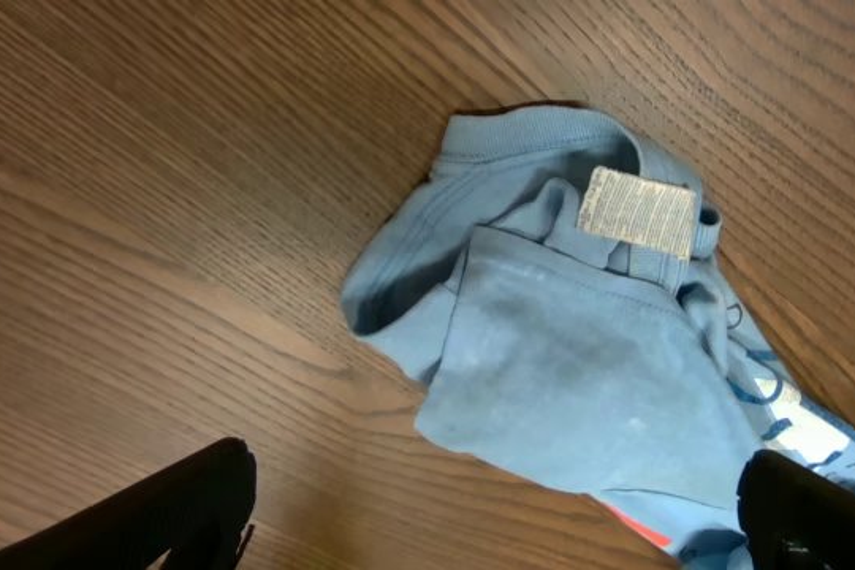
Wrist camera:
the fabric at pixel (581, 345) depth (from camera) - 22.2 centimetres.
end effector lateral offset to the fabric at pixel (581, 345) - Right 3.6 centimetres.
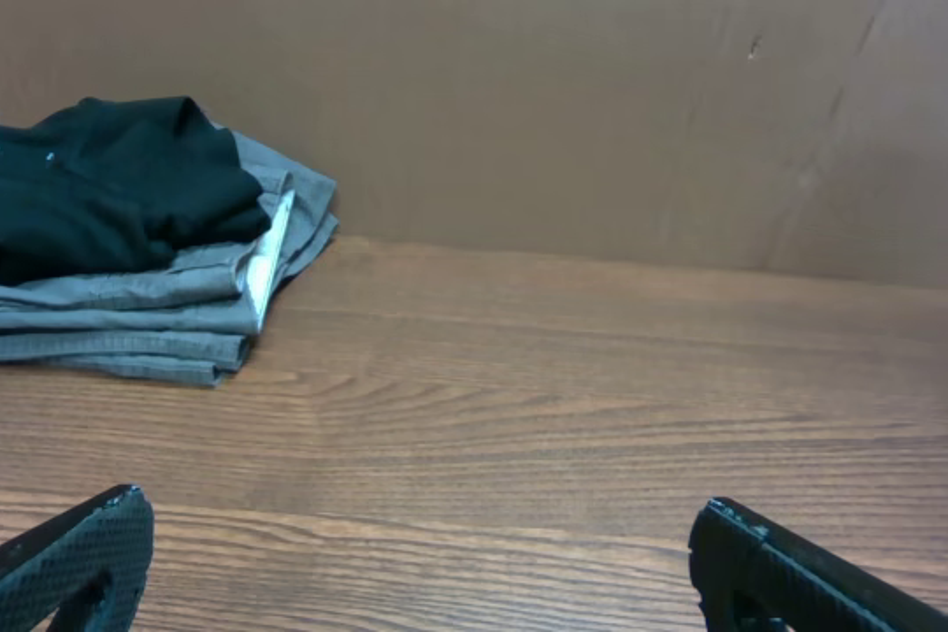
the fabric at pixel (111, 186) depth (from camera) - 40.6 centimetres.
end effector lateral offset to the fabric at pixel (111, 186) - Left 22.6 centimetres.
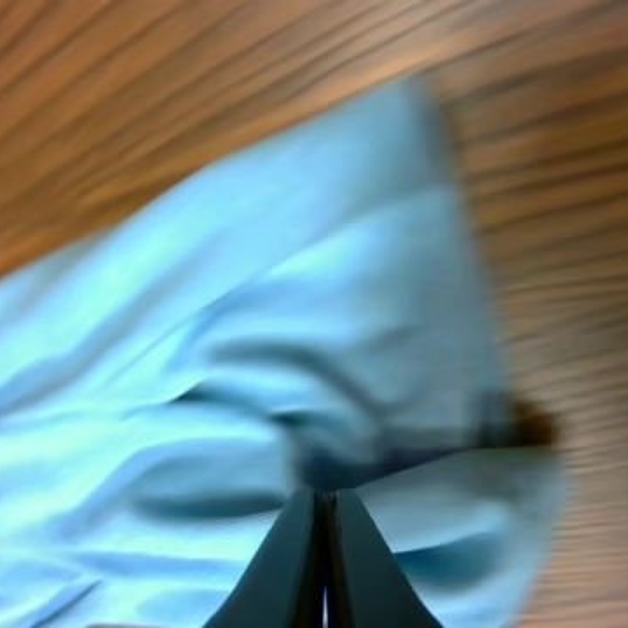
the blue cloth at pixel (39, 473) depth (from camera) - 21.6 centimetres.
end effector lateral offset to the blue cloth - Left 10.9 centimetres.
